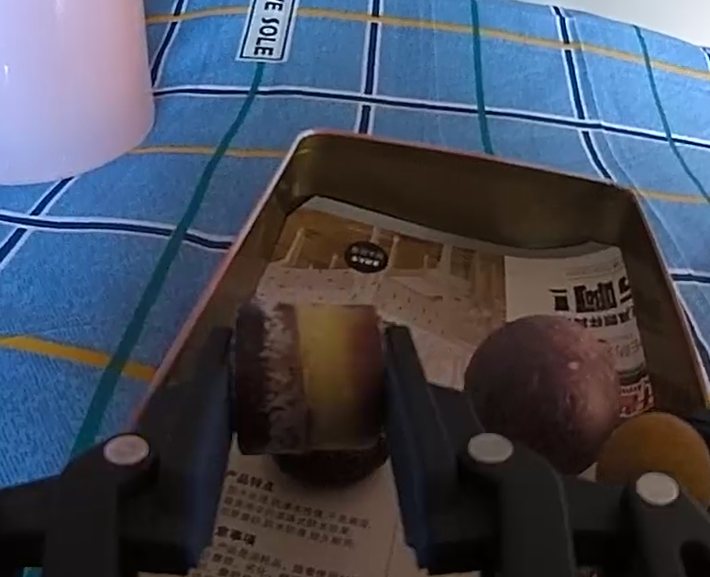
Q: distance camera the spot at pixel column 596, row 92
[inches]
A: 14.9
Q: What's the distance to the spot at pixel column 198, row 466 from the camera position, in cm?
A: 8.0
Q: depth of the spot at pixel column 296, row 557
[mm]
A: 142
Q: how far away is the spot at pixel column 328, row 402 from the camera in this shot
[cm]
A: 10.7
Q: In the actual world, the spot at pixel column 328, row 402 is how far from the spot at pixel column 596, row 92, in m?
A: 0.369
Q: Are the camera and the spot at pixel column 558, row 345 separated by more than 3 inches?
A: Yes
